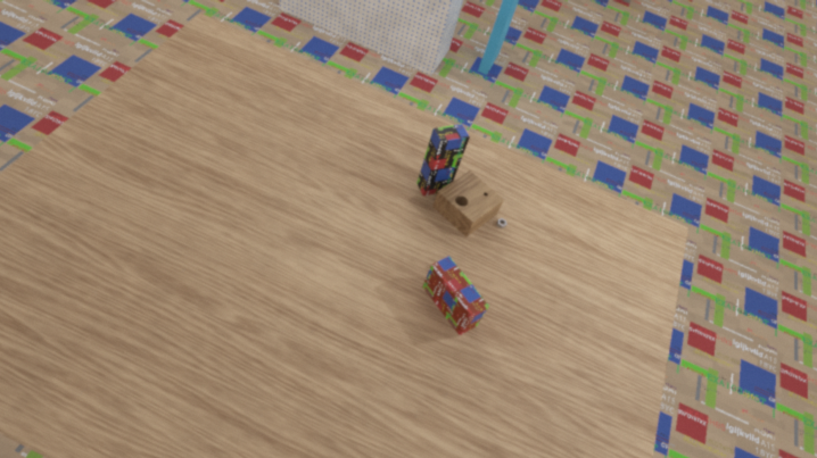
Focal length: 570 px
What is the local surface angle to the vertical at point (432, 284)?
0°

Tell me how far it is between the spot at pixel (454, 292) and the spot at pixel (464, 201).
21.9 cm

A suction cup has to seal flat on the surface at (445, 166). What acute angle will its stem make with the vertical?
90°

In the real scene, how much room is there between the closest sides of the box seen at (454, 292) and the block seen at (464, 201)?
10.6 cm

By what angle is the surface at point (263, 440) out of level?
0°

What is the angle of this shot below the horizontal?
51°

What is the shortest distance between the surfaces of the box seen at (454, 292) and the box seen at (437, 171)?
17.7 cm

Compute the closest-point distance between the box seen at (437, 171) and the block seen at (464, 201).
0.7 cm

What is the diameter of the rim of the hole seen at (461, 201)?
2.4 cm

